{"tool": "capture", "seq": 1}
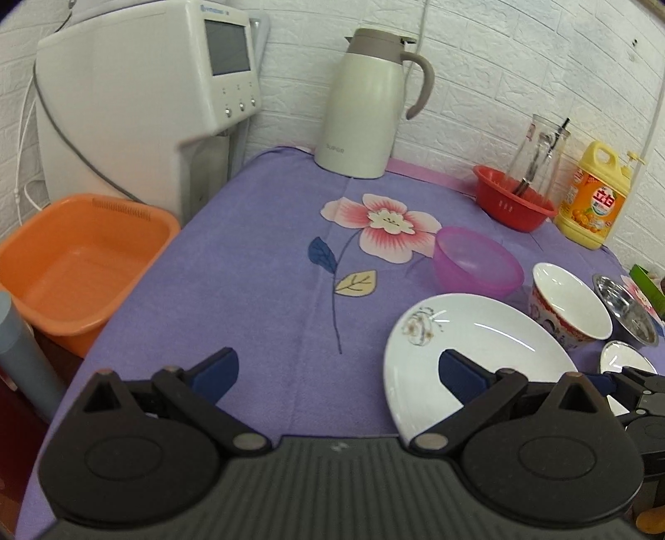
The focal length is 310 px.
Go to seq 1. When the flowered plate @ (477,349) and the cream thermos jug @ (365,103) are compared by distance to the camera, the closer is the flowered plate.
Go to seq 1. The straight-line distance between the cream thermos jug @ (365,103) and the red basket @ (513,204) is 28.8 centimetres.
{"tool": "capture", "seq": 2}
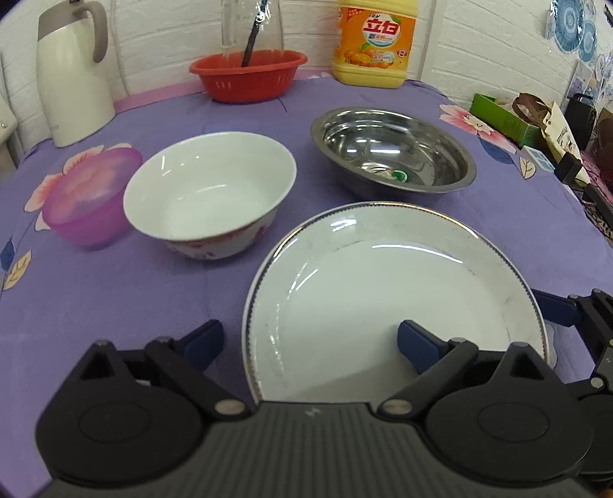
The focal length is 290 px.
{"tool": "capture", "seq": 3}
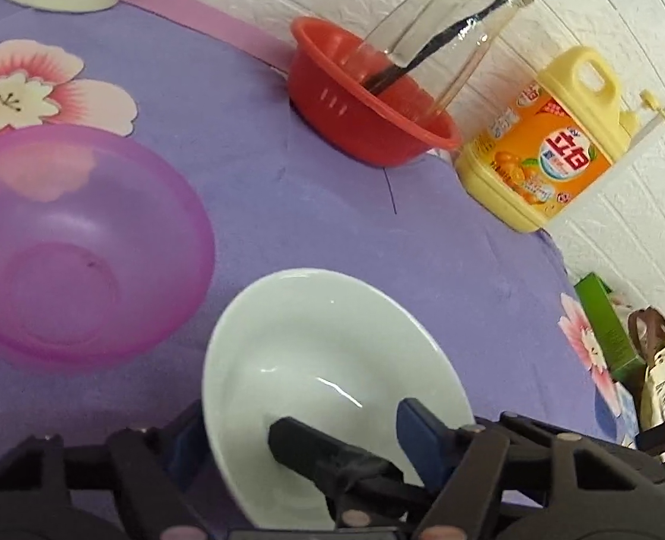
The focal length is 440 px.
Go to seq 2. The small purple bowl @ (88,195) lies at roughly 20.2 centimetres from the camera.
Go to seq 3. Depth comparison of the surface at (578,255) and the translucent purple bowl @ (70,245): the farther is the surface at (578,255).
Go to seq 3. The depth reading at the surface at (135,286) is 16.3 centimetres.
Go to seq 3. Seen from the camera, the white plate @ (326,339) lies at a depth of 17.4 centimetres.
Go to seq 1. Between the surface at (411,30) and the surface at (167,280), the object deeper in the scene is the surface at (411,30).
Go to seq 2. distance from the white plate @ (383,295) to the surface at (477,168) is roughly 23.6 centimetres
